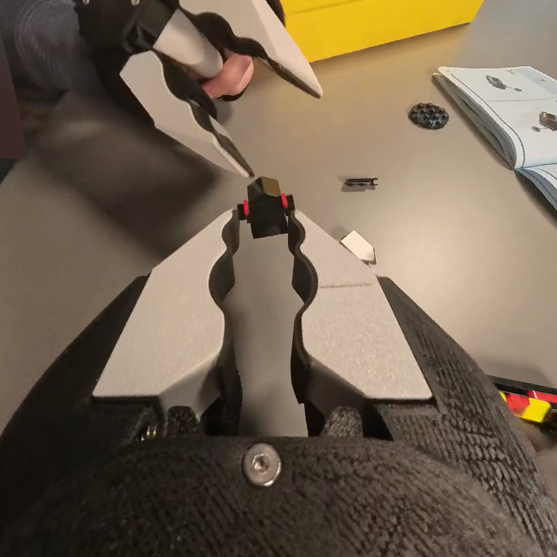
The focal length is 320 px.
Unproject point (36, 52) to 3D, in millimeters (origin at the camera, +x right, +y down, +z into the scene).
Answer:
(-209, -196, 246)

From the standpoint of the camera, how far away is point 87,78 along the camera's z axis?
0.259 m

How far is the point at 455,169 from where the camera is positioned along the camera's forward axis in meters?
0.239

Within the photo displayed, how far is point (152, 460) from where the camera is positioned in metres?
0.054

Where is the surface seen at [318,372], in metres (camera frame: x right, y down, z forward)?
(0.008, 0.020, 0.072)

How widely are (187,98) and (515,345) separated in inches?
8.85

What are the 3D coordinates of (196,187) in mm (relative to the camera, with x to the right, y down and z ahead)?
(-59, -67, 220)

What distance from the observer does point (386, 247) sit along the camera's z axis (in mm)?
203

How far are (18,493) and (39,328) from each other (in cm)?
14.5

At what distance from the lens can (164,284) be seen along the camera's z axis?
0.092 meters

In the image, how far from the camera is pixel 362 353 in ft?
0.248

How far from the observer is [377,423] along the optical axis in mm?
67

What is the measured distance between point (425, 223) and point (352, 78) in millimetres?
179

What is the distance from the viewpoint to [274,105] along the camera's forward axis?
26.9 cm

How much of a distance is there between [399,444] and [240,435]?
108 mm

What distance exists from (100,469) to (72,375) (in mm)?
25

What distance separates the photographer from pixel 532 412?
150 mm
